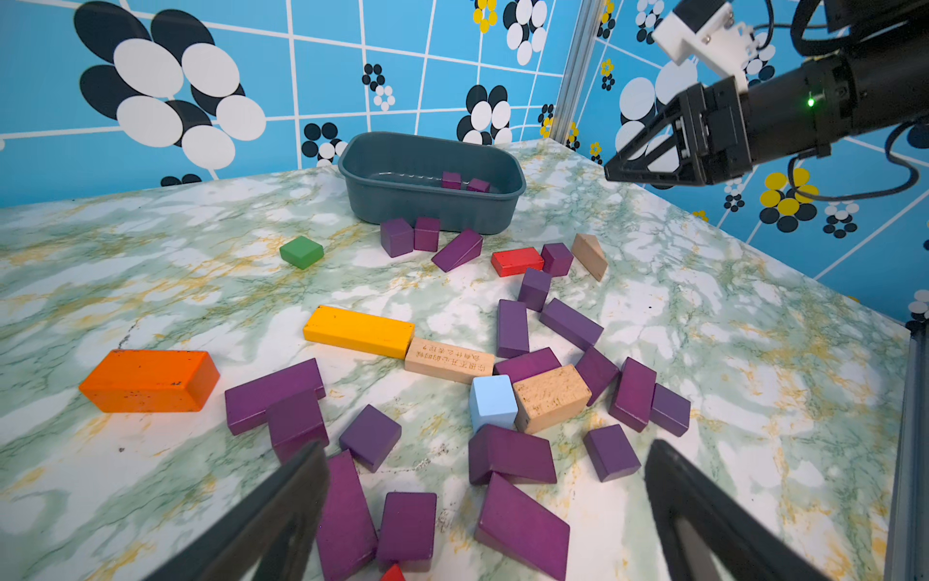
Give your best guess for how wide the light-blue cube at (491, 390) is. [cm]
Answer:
3.5 cm
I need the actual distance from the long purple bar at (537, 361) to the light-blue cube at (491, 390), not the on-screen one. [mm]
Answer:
64 mm
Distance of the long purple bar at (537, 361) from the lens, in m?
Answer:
0.296 m
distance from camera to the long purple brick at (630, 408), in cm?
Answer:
27.5 cm
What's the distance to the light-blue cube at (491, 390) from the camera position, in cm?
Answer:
24.9 cm
